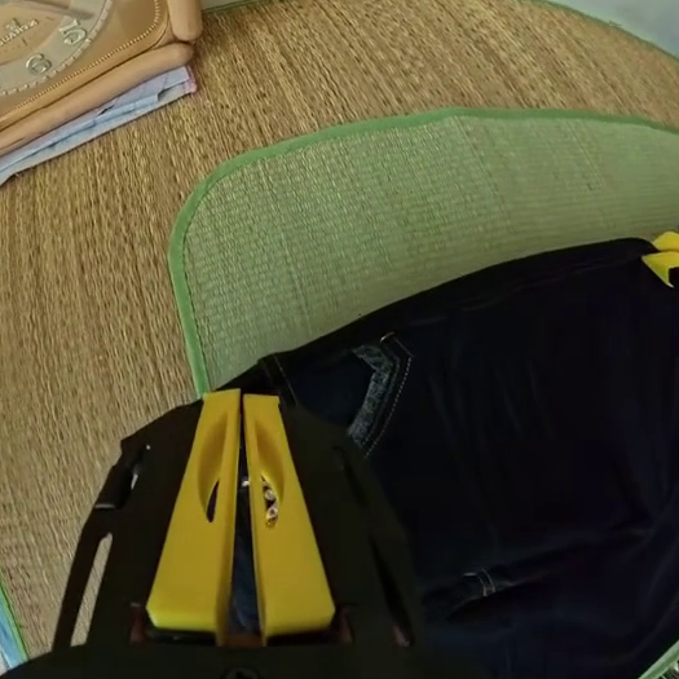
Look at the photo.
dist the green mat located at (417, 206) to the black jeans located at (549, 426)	0.283 m
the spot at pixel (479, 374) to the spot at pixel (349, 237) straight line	0.199 m
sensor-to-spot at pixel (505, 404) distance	0.370 m
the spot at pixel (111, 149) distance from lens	0.407 m
